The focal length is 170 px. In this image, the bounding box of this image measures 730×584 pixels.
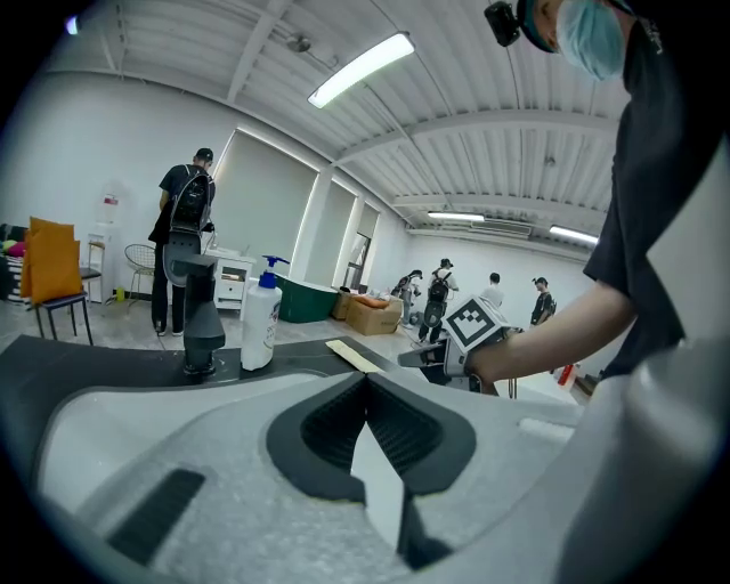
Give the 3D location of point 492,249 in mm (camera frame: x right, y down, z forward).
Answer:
(3037, -941, 3545)

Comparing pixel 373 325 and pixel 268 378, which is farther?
pixel 373 325

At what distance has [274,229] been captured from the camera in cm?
253.8

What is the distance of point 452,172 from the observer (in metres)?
2.39

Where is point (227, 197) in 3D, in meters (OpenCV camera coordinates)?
(-1.939, -1.275, 1.877)

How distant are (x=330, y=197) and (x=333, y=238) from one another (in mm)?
828

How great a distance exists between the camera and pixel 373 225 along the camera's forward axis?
429.4 centimetres

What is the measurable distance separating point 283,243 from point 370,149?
2034 millimetres

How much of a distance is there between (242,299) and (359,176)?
3018 millimetres

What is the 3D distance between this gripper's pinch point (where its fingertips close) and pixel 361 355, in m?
0.36

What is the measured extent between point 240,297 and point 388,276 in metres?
3.68

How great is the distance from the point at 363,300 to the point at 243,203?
2421 mm

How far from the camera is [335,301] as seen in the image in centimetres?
307.0

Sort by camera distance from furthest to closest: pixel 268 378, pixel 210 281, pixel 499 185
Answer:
1. pixel 499 185
2. pixel 268 378
3. pixel 210 281

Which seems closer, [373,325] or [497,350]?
[497,350]

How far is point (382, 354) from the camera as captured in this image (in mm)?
2235

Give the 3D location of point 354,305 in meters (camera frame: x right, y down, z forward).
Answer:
(-0.199, 0.295, 3.004)

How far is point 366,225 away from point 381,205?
63.8 cm

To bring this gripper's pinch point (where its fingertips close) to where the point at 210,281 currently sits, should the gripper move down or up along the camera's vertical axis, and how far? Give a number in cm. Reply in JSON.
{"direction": "up", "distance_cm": 6.4}

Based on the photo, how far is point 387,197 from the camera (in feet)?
12.37

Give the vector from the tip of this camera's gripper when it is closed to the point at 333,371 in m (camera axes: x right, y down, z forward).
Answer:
(-0.075, 0.123, 0.232)

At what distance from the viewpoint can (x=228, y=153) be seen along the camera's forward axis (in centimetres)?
166.1

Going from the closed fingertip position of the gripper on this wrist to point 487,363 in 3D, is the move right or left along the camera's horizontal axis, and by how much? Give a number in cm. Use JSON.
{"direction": "right", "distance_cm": 16.6}

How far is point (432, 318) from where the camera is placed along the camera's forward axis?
9.806 feet

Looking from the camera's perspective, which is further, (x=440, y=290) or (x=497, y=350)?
(x=440, y=290)

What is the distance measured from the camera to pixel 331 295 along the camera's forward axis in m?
2.81

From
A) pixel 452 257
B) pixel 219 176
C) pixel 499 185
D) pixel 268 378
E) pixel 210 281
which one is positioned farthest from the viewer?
pixel 452 257
